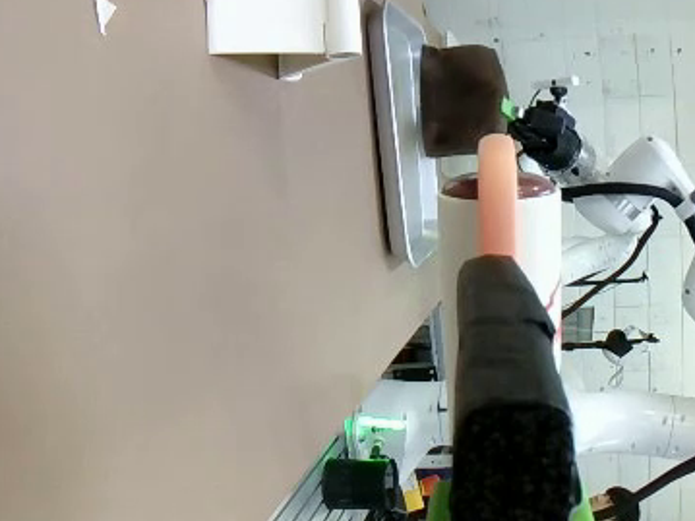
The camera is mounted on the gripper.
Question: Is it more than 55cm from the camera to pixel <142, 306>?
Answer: No.

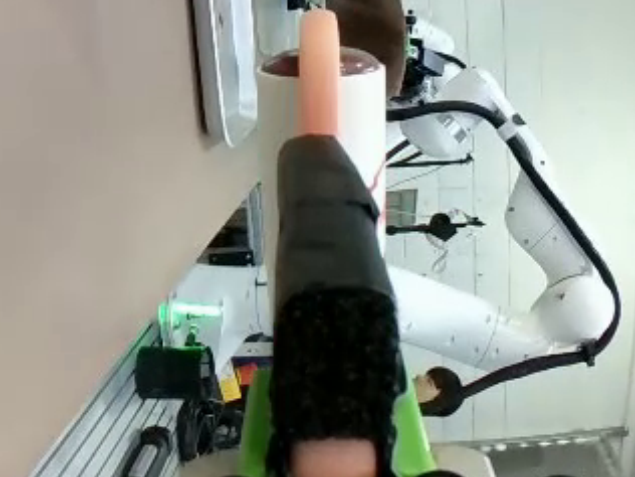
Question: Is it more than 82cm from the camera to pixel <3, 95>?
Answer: No.

